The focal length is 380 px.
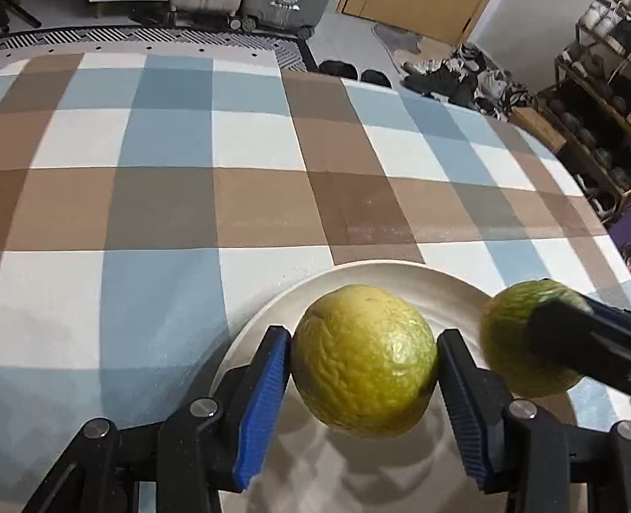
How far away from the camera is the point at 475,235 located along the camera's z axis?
276 millimetres

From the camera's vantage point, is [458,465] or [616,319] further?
[458,465]

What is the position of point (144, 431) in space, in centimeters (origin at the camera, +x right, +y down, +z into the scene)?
(-4.3, 4.3, 7.8)

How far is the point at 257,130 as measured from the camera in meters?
0.272

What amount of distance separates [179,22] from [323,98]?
52.34 inches

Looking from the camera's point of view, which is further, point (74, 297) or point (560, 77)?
point (560, 77)

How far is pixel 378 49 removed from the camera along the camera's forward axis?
1.646m

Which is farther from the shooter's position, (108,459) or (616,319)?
(616,319)

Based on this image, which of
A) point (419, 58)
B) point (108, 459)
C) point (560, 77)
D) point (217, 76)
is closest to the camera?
point (108, 459)

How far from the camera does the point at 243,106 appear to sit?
0.284 metres

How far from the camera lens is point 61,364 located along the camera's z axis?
0.462ft

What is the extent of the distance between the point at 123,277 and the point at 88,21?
159.5 cm

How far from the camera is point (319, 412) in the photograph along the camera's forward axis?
0.356ft

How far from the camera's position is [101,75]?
25.9 centimetres

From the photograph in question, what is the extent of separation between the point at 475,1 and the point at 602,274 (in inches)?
92.98

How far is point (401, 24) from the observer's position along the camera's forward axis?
6.417ft

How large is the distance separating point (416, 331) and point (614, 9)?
1.787 metres

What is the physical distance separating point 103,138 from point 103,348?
149 mm

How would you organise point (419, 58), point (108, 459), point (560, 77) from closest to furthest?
point (108, 459) < point (560, 77) < point (419, 58)

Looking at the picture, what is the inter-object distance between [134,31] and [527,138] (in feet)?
4.637

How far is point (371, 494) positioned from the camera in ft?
0.477

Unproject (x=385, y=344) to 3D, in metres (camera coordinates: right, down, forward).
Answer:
(0.019, 0.025, 0.103)

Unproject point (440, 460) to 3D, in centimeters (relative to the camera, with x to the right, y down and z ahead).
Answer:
(6.0, 10.5, 16.2)
